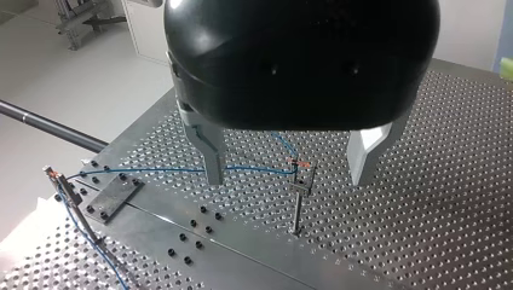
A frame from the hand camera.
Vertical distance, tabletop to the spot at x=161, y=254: 0.0 centimeters.
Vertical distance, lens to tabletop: 52.2 centimeters.
